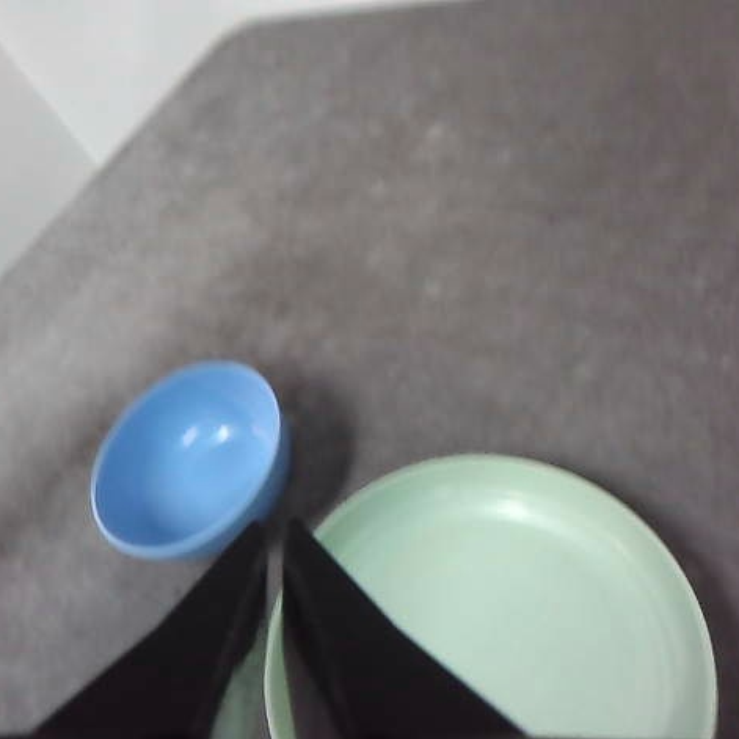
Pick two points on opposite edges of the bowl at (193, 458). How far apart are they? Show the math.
Real size ≈ 13.1 cm
Edges: (102, 533), (276, 398)
Size in pixels = √((276 − 102)² + (533 − 398)²) = 220 px
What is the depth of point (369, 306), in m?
0.51
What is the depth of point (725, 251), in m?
0.40
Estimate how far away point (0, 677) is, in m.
0.47
